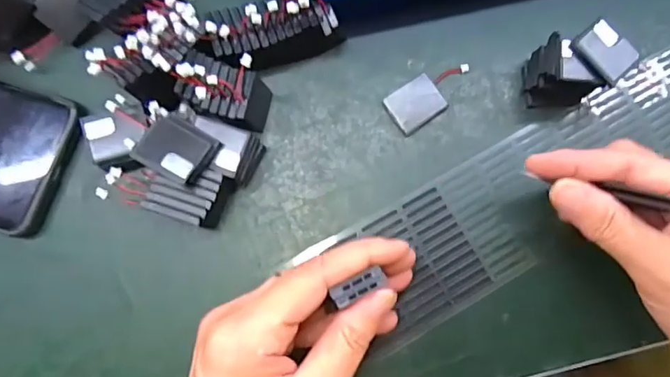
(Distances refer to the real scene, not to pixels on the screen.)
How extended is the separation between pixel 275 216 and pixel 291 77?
8.1 centimetres

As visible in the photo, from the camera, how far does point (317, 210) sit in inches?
11.14

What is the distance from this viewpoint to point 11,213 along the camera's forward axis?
284 millimetres

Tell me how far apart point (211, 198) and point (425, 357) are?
14.3 cm

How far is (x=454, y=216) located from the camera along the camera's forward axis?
28.1 centimetres

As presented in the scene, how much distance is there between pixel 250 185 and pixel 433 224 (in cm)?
10.6

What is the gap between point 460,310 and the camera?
279 millimetres

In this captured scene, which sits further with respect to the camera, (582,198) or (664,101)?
(664,101)

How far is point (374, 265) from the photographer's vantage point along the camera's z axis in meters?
0.224

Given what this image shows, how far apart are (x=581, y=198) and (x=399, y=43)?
14.0 cm

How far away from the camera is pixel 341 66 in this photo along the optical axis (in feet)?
0.973

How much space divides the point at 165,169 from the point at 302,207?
72 millimetres

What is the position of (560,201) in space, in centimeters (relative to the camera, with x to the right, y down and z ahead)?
(10.7, 0.6, 22.4)

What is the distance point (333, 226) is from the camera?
28.3cm

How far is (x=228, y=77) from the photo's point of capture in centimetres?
26.9

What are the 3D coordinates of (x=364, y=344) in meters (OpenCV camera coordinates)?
(0.014, 0.069, 0.225)

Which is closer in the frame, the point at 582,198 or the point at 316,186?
the point at 582,198

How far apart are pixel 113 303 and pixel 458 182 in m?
0.200

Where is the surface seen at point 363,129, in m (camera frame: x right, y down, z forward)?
(0.017, -0.034, 0.291)

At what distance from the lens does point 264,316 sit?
0.684ft
